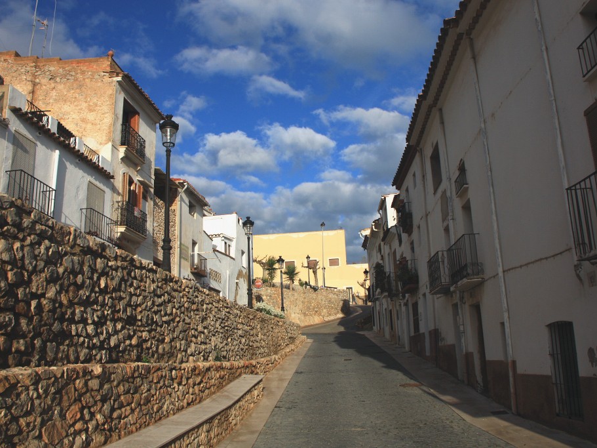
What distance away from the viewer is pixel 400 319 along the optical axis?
93.5 feet

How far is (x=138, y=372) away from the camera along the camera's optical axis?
294 inches

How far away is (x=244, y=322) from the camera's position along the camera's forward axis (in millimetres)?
16407

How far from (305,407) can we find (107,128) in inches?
531

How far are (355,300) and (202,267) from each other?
39010 mm

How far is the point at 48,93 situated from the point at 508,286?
19.0 meters

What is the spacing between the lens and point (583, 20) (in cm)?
808

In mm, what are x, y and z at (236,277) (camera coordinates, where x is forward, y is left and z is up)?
(34583, 4213, -3672)

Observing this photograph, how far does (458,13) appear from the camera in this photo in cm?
1230

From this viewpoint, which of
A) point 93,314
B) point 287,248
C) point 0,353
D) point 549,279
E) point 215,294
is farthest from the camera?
point 287,248

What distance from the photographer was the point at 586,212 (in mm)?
7787

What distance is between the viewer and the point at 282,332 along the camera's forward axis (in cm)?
2404

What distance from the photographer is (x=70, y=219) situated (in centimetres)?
1672

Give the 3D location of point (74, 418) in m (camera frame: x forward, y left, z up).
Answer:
(5.68, 2.53, -2.20)

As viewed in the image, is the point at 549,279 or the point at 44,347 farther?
the point at 549,279

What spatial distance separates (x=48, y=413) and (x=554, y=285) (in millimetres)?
8240

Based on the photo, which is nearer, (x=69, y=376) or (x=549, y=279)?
(x=69, y=376)

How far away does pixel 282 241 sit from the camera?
68907 millimetres

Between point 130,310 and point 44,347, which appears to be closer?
point 44,347

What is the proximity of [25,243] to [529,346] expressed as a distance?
927cm

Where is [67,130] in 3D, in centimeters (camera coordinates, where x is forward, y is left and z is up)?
(1859, 855, 346)

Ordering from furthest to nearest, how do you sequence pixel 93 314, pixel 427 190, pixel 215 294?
pixel 427 190 > pixel 215 294 > pixel 93 314

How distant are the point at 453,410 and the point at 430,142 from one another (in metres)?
10.1
